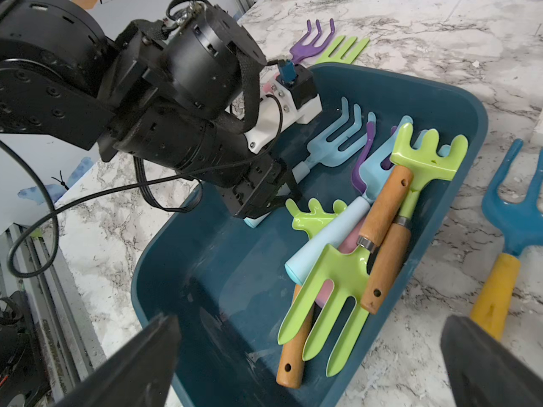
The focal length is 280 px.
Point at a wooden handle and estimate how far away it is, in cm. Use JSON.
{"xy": [389, 259], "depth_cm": 25.8}
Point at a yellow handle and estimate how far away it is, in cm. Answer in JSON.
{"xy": [491, 309], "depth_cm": 22.2}
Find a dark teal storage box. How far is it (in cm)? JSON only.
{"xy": [208, 273], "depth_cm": 35.2}
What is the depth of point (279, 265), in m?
0.324
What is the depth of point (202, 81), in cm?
18.7
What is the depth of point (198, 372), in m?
0.248
